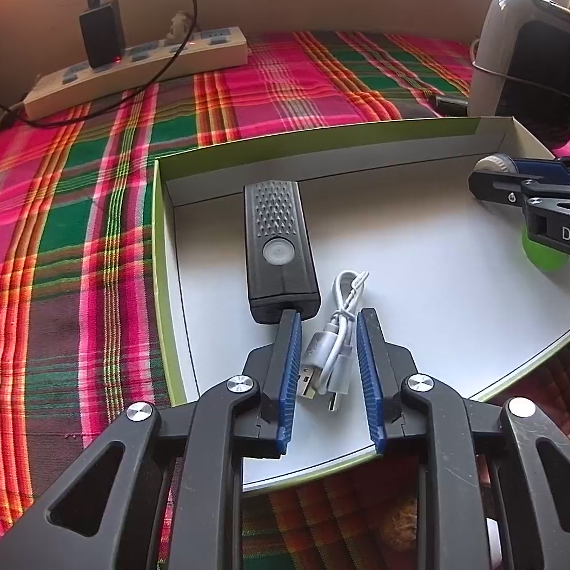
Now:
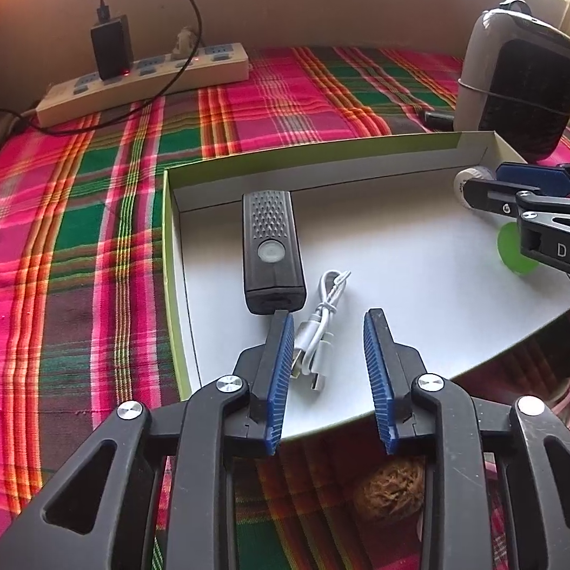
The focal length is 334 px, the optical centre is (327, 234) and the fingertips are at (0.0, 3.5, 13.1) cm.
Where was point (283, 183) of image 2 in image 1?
[288, 172]
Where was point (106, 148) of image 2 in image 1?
[96, 139]
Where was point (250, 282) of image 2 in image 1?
[254, 286]
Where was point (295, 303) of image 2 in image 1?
[307, 311]
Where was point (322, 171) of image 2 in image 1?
[330, 159]
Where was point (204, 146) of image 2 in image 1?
[200, 134]
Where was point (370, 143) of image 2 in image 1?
[380, 128]
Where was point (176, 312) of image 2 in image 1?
[170, 321]
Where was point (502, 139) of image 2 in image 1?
[522, 126]
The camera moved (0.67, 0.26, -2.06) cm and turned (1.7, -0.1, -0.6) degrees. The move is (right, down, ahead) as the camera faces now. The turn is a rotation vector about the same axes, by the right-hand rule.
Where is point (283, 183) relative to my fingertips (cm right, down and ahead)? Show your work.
Same point in image 1: (288, 172)
Lens distortion: small
Without the rotation = (288, 172) rotated by (-1.7, 0.1, 0.6) degrees = (289, 182)
Shift in x = 289 - 283 = 6 px, too small to triangulate
Depth by eye ≈ 20.4 cm
Right of the camera = (x - centre x) * depth / focal length = (283 - 327) * 20.4 / 334 = -2.7 cm
Down from the camera = (y - centre y) * depth / focal length = (183 - 234) * 20.4 / 334 = -3.1 cm
From the fingertips = (right, down, depth) - fingertips = (-2.7, -3.1, 20.4) - (0.0, 3.5, 13.1) = (-2.7, -6.6, 7.3) cm
If I closed now, would that point be between the fingertips? no
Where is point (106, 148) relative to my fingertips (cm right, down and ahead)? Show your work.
Same point in image 1: (96, 139)
Lens distortion: too large to triangulate
Depth by eye ≈ 23.7 cm
Right of the camera ≈ -19.2 cm
Down from the camera ≈ -7.5 cm
From the fingertips = (right, down, depth) - fingertips = (-19.2, -7.5, 23.7) - (0.0, 3.5, 13.1) = (-19.2, -11.0, 10.6) cm
If I closed now, would that point be between the fingertips? no
